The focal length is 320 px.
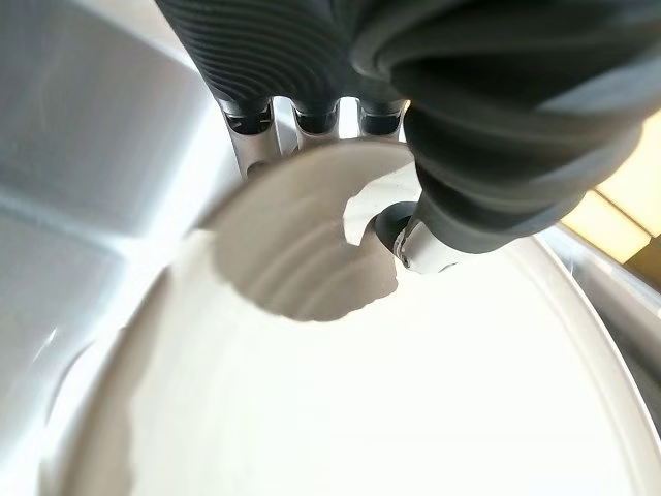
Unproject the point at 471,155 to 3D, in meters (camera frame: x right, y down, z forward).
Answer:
(0.026, -0.022, 0.064)

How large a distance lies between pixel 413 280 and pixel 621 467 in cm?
15.7

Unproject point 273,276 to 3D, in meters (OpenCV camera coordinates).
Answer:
(-0.027, 0.004, 0.137)

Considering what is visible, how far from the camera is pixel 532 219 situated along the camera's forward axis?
71 millimetres

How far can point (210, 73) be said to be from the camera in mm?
90

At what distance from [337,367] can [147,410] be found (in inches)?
3.08

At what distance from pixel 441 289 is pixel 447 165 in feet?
0.301

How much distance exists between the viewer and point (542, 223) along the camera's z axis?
71mm

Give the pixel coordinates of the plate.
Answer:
[362,393]

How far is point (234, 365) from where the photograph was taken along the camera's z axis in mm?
127

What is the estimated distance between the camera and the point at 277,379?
5.40 inches

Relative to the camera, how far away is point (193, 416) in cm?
11.4

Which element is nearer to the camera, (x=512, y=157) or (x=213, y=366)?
(x=512, y=157)

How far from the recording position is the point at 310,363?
147mm

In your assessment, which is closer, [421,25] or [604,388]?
[421,25]

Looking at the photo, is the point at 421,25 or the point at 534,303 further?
the point at 534,303

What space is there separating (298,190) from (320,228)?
0.023m

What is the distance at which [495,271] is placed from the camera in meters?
0.153
